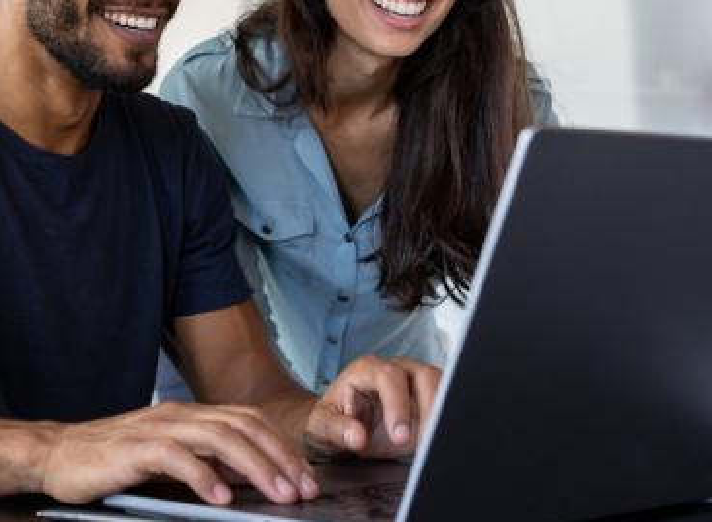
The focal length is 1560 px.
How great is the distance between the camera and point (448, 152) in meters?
2.02

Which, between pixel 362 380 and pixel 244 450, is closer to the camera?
pixel 244 450

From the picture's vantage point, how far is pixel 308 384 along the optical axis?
2.07 metres

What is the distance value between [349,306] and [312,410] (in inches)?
28.8

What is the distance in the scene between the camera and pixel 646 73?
14.6 ft

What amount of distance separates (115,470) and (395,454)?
1.06ft

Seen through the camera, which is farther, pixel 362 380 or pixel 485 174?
pixel 485 174

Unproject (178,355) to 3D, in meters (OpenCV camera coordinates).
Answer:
(-0.19, 0.10, 1.70)

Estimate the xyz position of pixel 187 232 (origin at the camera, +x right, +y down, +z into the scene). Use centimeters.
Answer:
(-18, -3, 165)

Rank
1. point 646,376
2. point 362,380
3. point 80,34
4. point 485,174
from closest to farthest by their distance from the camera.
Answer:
point 646,376
point 362,380
point 80,34
point 485,174

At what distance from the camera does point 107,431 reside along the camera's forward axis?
1.05m

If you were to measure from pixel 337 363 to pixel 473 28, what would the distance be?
486 millimetres

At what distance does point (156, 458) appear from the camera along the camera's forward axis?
984 millimetres

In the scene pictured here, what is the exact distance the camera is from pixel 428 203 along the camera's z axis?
1992 millimetres

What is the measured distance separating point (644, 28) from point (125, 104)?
117 inches

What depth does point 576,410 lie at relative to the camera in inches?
34.6

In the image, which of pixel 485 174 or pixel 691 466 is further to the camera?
pixel 485 174

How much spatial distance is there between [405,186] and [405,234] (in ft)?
0.21

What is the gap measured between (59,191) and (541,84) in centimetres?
93

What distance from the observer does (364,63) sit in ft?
6.74

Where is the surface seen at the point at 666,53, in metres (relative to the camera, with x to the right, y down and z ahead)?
(0.86, -0.58, 4.37)

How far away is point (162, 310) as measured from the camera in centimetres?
160

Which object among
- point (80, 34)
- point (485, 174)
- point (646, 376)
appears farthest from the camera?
point (485, 174)
